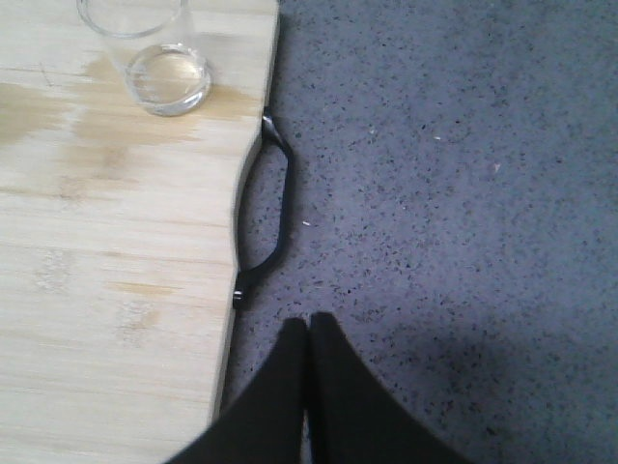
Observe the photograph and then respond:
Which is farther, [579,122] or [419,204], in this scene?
[579,122]

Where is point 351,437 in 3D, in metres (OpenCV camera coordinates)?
(0.005, 0.030, 0.067)

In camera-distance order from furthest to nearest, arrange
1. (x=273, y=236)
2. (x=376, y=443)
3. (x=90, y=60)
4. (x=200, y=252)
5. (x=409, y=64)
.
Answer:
1. (x=409, y=64)
2. (x=90, y=60)
3. (x=273, y=236)
4. (x=200, y=252)
5. (x=376, y=443)

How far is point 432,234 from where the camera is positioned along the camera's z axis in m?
0.251

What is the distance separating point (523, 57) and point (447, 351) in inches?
7.60

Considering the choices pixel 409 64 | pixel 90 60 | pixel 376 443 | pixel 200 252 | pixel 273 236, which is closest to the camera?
pixel 376 443

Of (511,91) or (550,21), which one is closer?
(511,91)

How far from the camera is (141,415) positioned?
0.199 metres

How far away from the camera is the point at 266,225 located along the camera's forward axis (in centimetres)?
25.2

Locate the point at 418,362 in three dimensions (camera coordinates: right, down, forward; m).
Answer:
(0.050, 0.067, 0.224)

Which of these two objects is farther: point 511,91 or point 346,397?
point 511,91

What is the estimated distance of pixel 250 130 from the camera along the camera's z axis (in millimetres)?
256

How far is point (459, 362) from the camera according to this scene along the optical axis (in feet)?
0.737

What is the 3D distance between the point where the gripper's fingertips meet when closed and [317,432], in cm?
2.5

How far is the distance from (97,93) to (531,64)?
260 millimetres

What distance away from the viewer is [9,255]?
0.228 m

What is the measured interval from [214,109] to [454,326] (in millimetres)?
169

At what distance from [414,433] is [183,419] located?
6.14 inches

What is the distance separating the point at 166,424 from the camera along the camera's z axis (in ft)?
0.647

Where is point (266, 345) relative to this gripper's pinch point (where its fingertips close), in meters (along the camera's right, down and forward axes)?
(-0.023, 0.028, 0.110)

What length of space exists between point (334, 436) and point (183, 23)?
0.671 ft

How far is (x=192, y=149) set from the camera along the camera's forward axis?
0.251m

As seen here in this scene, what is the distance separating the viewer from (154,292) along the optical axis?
22.0 cm

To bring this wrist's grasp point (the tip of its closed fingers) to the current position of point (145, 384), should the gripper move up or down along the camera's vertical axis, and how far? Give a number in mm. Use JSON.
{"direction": "down", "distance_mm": 38}

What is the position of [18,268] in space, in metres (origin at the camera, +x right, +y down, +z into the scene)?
(-0.139, 0.022, 0.226)

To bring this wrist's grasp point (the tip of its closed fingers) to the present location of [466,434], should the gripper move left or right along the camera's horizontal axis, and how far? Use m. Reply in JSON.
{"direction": "right", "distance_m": 0.068}

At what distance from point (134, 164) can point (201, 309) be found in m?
0.087
